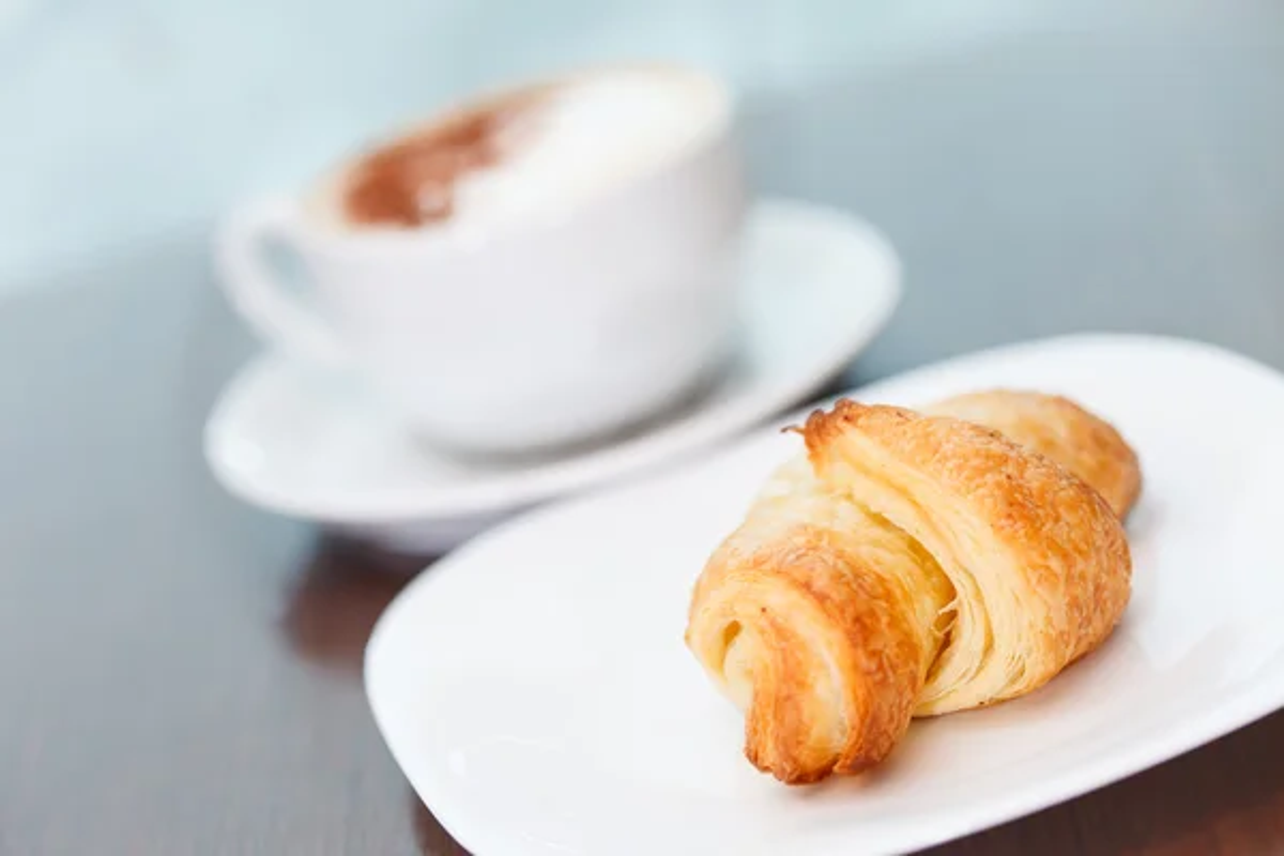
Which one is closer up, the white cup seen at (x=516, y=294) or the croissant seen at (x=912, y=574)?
the croissant

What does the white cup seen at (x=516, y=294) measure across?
101 millimetres

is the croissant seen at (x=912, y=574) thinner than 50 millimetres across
no

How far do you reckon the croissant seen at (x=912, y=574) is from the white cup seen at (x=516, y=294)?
137 millimetres

